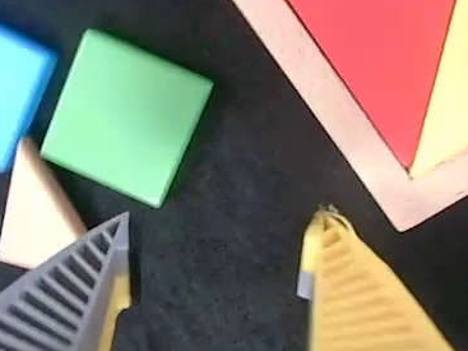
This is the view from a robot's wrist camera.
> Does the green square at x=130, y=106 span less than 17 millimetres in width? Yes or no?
No.
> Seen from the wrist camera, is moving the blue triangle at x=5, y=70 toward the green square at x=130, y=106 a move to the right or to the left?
Right.
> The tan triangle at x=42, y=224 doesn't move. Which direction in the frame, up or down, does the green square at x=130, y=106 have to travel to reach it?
Down.
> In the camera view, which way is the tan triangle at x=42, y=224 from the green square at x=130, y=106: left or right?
Left.
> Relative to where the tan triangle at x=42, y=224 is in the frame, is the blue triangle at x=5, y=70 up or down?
Up.
